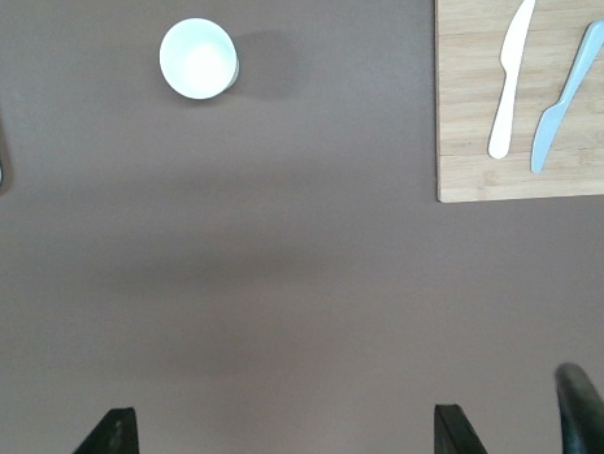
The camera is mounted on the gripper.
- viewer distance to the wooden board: 0.55 m
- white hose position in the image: no white hose visible
